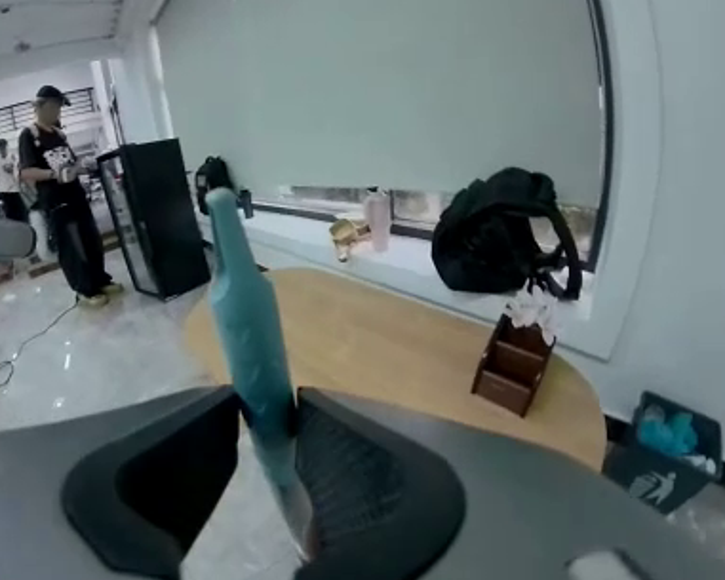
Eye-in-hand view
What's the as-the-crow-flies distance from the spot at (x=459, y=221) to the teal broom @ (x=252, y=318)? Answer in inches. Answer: 32 in
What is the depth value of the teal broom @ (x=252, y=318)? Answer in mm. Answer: 87 mm
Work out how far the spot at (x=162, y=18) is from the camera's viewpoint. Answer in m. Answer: 1.57 m
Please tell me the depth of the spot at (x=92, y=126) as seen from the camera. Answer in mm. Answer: 4271 mm
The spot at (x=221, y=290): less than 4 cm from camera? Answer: No
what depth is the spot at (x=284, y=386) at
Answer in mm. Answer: 100 mm
